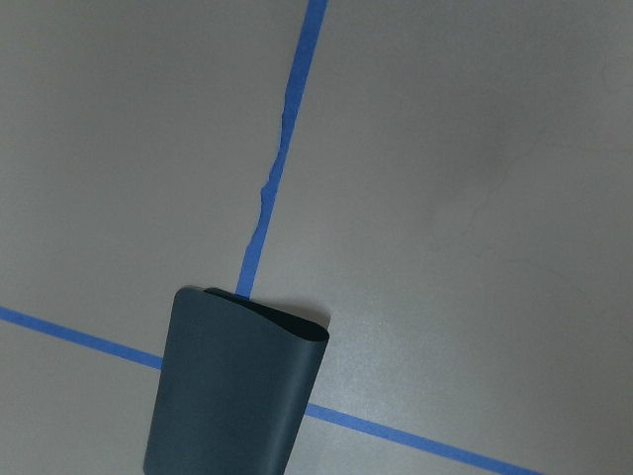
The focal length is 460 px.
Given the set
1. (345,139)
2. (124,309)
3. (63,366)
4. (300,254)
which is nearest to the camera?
(345,139)

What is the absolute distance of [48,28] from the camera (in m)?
0.235

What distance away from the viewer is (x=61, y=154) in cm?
26.2

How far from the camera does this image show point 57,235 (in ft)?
0.926

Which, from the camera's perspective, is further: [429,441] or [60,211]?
[429,441]

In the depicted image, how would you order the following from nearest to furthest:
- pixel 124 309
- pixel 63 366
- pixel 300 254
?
1. pixel 300 254
2. pixel 124 309
3. pixel 63 366

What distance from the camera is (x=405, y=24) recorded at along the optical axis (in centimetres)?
21.6

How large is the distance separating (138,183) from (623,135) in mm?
258

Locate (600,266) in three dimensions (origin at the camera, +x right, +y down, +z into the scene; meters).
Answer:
(0.157, 0.017, 0.252)

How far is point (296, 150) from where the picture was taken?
0.798ft

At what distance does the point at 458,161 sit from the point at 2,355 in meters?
0.332

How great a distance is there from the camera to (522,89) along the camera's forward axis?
22.3 centimetres

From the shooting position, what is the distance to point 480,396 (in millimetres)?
293

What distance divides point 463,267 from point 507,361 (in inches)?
2.84

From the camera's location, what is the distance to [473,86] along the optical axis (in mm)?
224

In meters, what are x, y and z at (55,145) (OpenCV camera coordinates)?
(-0.149, -0.051, 0.260)

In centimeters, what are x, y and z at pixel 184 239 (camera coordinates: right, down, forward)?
(-7.9, 0.2, 27.4)

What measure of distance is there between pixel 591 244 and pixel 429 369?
119mm

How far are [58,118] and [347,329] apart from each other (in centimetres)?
20.7

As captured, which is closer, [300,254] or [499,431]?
[300,254]

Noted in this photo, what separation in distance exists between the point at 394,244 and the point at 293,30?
0.124 meters

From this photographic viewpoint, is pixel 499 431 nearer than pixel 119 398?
Yes

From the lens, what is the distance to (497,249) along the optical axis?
0.255 meters
